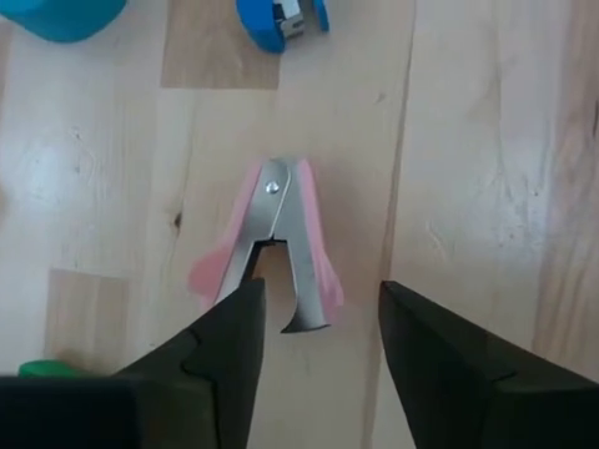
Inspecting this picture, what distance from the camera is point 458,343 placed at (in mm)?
69

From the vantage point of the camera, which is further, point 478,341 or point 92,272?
point 92,272

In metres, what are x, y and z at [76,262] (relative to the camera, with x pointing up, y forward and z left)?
(-0.015, 0.159, 0.089)

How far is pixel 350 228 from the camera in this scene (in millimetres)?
136

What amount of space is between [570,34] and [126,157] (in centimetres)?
15.3

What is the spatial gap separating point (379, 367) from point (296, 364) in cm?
2.8

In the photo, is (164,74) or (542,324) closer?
(542,324)

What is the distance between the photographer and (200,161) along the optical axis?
14.7 cm

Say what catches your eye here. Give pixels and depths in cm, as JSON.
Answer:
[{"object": "pink staple remover", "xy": [302, 230], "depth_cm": 11.9}]

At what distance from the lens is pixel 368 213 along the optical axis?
134 millimetres

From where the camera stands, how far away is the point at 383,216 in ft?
0.437

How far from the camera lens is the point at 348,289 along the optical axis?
136mm

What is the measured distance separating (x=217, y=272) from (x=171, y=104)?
6.7 centimetres

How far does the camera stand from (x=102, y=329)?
156 mm

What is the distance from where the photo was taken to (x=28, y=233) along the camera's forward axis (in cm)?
16.5

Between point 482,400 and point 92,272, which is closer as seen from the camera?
point 482,400

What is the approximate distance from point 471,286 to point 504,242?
0.055 ft

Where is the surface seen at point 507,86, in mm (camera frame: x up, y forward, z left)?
(42, 125, -63)
